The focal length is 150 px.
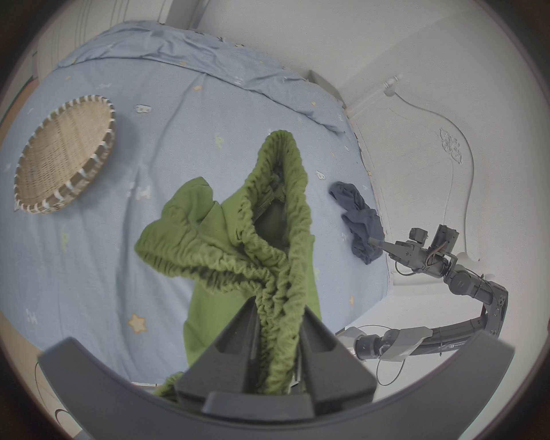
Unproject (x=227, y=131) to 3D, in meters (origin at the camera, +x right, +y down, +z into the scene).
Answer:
(-0.133, -0.250, 0.367)

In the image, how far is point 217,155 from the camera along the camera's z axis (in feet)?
1.098

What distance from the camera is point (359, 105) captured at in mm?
944

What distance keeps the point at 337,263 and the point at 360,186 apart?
0.489 metres

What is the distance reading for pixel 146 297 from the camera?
19.1cm

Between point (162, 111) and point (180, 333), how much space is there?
51.1cm

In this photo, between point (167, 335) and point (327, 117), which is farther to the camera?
point (327, 117)

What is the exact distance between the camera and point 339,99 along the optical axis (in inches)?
43.86

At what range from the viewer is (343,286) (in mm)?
462

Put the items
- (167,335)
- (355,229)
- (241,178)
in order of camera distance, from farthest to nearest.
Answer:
(355,229) → (241,178) → (167,335)

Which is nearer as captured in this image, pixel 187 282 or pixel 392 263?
pixel 187 282

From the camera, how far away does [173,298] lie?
0.710 ft

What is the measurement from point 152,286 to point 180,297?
2.12 inches

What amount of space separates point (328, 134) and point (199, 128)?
651mm

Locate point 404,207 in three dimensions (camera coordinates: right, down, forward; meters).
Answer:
(0.745, -0.073, 0.681)

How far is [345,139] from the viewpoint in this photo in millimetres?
818

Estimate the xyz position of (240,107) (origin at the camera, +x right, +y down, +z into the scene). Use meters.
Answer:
(-0.114, -0.375, 0.417)

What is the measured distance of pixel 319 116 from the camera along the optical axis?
64.1 centimetres

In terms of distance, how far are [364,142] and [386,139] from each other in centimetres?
17.7

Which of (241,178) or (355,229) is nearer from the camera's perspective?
(241,178)

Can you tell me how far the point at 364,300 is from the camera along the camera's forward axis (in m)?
0.515

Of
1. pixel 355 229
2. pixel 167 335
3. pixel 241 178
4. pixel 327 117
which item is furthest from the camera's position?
pixel 327 117

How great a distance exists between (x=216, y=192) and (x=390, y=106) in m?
1.276
